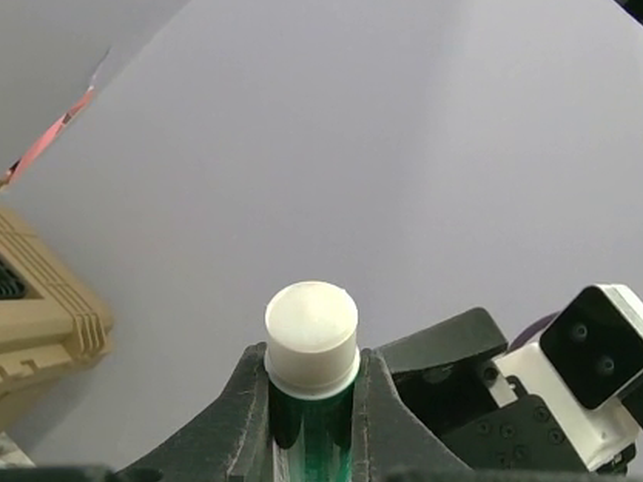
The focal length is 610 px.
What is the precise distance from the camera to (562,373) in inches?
10.15

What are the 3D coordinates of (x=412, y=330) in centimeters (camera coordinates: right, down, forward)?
(11.6, 11.4, 75.8)

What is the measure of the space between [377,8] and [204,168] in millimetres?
306

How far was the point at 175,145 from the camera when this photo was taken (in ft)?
2.701

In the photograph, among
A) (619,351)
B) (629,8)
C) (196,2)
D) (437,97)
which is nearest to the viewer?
(619,351)

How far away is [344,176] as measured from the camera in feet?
2.586

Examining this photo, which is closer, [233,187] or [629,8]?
[233,187]

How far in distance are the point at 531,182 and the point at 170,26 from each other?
520mm

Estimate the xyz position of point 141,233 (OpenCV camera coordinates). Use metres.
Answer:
(-0.239, -0.009, 0.817)

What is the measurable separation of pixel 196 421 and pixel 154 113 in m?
0.790

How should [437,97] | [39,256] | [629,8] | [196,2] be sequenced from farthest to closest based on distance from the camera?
[629,8] > [196,2] > [437,97] > [39,256]

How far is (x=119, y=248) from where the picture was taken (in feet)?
2.688

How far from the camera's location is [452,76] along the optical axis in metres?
0.779

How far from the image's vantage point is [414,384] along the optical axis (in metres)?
0.238

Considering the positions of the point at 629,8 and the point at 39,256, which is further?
the point at 629,8

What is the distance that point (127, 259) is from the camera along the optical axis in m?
0.817

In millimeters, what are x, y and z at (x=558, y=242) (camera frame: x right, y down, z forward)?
(297, 2, 743)

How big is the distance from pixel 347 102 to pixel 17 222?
0.436 meters

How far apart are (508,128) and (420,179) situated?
0.127 metres

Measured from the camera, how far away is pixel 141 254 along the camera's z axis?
815 mm

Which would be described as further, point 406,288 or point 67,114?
point 67,114

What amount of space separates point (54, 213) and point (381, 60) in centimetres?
48.2

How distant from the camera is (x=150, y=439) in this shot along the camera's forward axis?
0.793m
